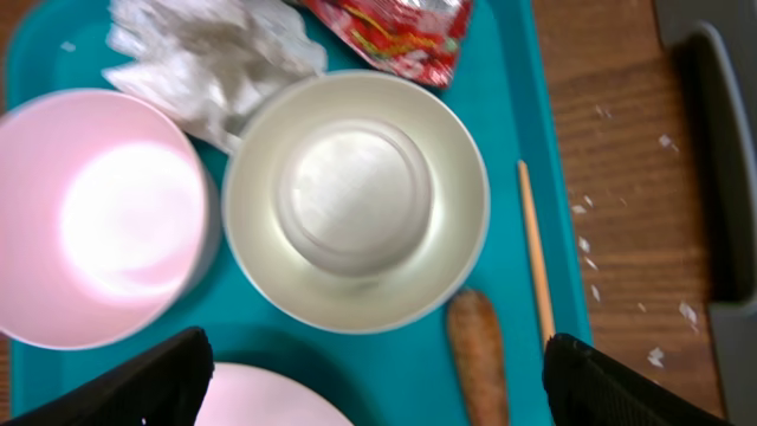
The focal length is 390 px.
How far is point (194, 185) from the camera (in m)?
0.22
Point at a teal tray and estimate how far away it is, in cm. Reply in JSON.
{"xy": [382, 373], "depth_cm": 21.1}
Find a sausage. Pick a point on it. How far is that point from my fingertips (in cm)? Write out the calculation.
Where the fingertips would meet: at (375, 350), depth ≈ 9.5 cm
Sausage: at (474, 333), depth ≈ 18.9 cm
Forward = object depth - fingertip depth = 18.9 - 9.5 = 9.4 cm
Right of the fingertips ≈ 4.8 cm
Down from the fingertips ≈ 2.5 cm
Distance = √(forward² + right² + down²) = √(9.4² + 4.8² + 2.5²) = 10.8 cm
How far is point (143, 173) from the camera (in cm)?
22.1
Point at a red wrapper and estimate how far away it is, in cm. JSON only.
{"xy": [406, 33], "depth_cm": 21.5}
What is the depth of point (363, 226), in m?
0.13
